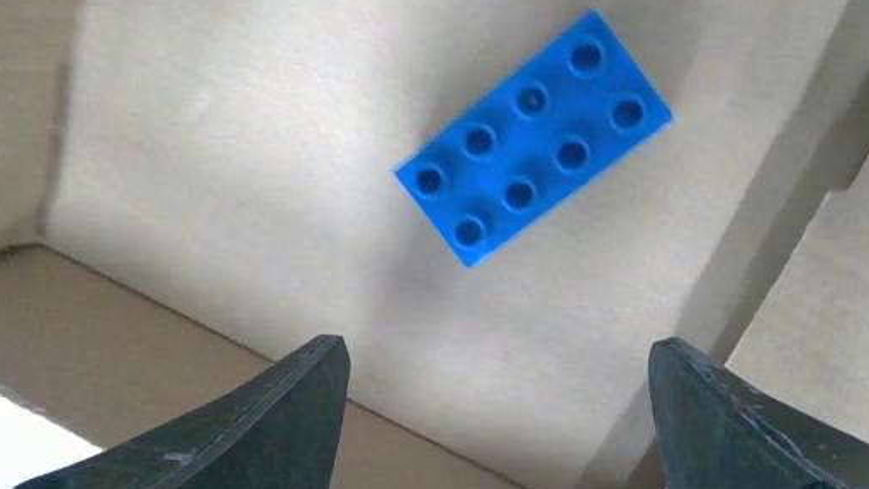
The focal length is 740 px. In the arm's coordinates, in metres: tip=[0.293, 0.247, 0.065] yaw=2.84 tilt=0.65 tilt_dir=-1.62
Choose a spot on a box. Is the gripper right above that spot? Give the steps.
Box: pixel (185, 28)
Where the gripper would land: (541, 272)
Error right in the picture ≈ -0.104 m
Error up in the picture ≈ 0.068 m
Picture right, in the arm's axes = (cos(yaw), sin(yaw)) = (cos(2.84), sin(2.84)) = (-0.955, 0.297)
Picture up, in the arm's axes = (-sin(yaw), cos(yaw)) = (-0.297, -0.955)
Move = error right × picture right + error up × picture up = -0.104 × (-0.955, 0.297) + 0.068 × (-0.297, -0.955) = (0.079, -0.096) m
Goal = tip + move = (0.293, 0.247) + (0.079, -0.096) = (0.372, 0.151) m
Distance to move = √(0.079² + (-0.096)²) = 0.124 m
Lined up (within 0.02 m)? 0.124 ≥ 0.02, so no
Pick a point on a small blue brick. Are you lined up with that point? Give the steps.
Small blue brick: pixel (576, 107)
Where the gripper would land: (541, 272)
Error right in the picture ≈ 0.012 m
Error up in the picture ≈ 0.047 m
Picture right, in the arm's axes = (cos(yaw), sin(yaw)) = (cos(2.84), sin(2.84)) = (-0.955, 0.297)
Picture up, in the arm's axes = (-sin(yaw), cos(yaw)) = (-0.297, -0.955)
Move = error right × picture right + error up × picture up = 0.012 × (-0.955, 0.297) + 0.047 × (-0.297, -0.955) = (-0.025, -0.041) m
Goal = tip + move = (0.293, 0.247) + (-0.025, -0.041) = (0.268, 0.206) m
Distance to move = √((-0.025)² + (-0.041)²) = 0.048 m
Lined up (within 0.02 m)? 0.048 ≥ 0.02, so no
